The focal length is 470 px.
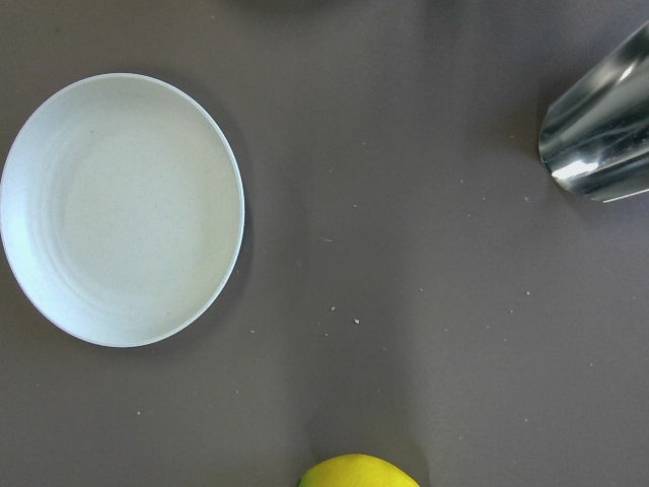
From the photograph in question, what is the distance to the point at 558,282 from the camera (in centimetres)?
31.4

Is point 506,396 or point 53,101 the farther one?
point 53,101

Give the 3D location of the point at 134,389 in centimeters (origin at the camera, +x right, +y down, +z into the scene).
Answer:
(-15.5, 11.9, 38.0)

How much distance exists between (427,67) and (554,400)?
0.244 metres

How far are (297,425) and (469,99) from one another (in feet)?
0.873

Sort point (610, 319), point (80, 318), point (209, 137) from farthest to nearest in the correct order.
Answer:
point (80, 318)
point (209, 137)
point (610, 319)

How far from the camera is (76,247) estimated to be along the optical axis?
37.9cm

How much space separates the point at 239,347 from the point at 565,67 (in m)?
0.302

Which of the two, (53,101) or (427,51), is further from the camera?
(53,101)

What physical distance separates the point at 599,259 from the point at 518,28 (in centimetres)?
16.2

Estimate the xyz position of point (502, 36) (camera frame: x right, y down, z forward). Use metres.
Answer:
(0.118, -0.138, 0.314)

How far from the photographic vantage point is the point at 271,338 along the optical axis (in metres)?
0.355

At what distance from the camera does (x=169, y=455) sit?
1.234ft

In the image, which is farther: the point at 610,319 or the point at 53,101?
the point at 53,101

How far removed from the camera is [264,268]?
354 mm

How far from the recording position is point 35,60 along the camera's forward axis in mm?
384

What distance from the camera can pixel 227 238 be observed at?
0.351 m

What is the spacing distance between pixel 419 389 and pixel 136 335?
0.709ft

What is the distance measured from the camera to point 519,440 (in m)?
0.324

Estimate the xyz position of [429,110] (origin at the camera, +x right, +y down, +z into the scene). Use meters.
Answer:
(0.072, -0.091, 0.325)

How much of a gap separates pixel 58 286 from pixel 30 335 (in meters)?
0.062

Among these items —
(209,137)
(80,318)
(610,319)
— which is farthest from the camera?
(80,318)

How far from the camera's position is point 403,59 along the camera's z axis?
0.327 metres
